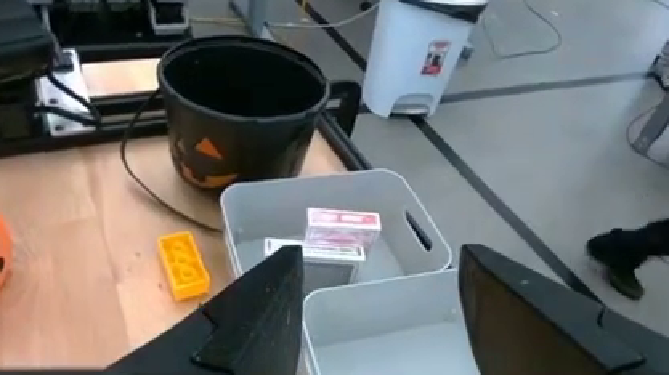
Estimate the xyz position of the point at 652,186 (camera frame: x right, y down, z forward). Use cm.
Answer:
(146.3, -0.4, 237.6)

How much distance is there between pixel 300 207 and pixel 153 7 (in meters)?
1.912

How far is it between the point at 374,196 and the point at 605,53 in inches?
140.75

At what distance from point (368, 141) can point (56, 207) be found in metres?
1.719

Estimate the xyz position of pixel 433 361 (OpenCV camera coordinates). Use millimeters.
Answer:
(92, 161, 482)

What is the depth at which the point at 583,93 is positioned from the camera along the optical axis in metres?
2.977

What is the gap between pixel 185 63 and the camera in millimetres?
568

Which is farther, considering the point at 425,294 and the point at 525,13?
the point at 525,13

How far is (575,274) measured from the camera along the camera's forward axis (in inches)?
72.18

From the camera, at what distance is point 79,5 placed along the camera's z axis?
197.9 cm

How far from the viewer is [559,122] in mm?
2661

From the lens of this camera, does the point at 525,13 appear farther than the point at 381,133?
Yes

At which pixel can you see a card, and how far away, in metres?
(340,231), 0.463 metres

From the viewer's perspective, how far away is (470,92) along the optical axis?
2.708m

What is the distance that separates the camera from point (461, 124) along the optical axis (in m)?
2.452

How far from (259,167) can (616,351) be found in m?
0.482

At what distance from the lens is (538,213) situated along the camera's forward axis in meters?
2.056

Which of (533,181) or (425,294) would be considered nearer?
(425,294)
